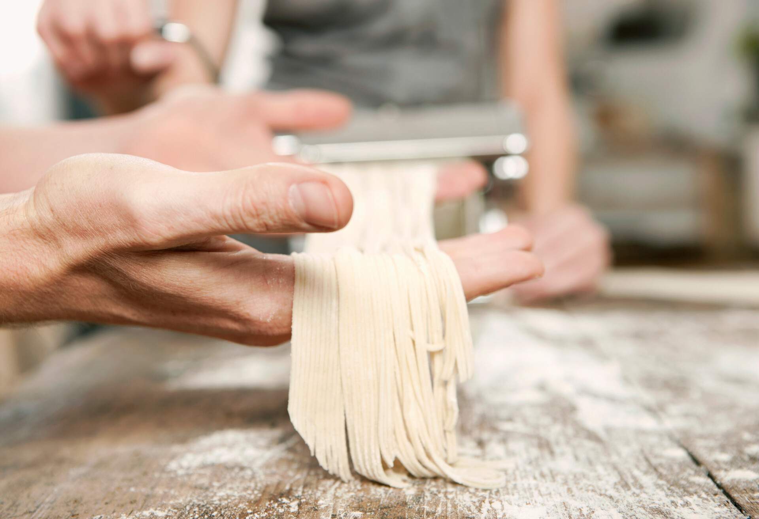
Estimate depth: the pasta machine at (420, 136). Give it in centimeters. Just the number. 60.9
